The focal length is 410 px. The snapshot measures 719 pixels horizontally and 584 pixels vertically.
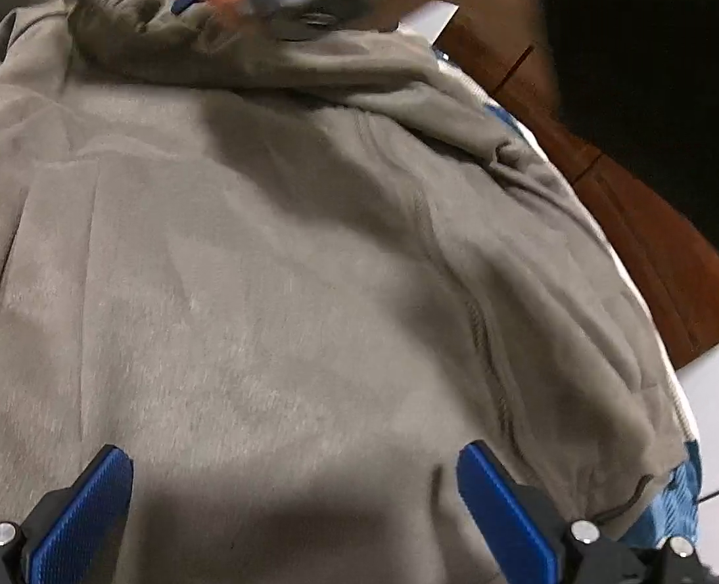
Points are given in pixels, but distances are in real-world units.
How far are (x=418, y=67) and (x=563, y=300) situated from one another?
0.239 m

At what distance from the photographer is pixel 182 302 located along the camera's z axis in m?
0.147

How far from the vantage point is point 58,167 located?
0.153m

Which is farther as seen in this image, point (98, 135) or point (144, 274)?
point (98, 135)

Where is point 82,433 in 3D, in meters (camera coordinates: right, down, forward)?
(-0.089, 0.045, 0.103)

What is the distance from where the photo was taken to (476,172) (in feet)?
1.124

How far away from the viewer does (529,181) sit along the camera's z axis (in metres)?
0.369

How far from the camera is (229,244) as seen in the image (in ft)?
0.572

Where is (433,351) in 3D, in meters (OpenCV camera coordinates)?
(0.036, 0.028, 0.191)

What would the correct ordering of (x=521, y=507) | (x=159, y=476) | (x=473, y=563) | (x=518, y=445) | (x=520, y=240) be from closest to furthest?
(x=521, y=507)
(x=159, y=476)
(x=473, y=563)
(x=518, y=445)
(x=520, y=240)

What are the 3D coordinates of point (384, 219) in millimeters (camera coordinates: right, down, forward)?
(15, -42, 235)

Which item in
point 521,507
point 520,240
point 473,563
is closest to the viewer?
point 521,507

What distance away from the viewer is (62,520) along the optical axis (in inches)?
2.30

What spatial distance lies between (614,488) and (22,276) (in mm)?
315

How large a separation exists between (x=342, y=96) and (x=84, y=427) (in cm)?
29.9

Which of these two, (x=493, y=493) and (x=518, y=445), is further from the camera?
(x=518, y=445)

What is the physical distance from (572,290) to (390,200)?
0.159 m

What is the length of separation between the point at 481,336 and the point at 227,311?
0.131m

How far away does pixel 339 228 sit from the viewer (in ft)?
0.711

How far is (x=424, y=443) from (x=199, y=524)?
0.094 metres

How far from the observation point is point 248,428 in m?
0.131

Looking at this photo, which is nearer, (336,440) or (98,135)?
(336,440)

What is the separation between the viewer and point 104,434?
0.352 feet
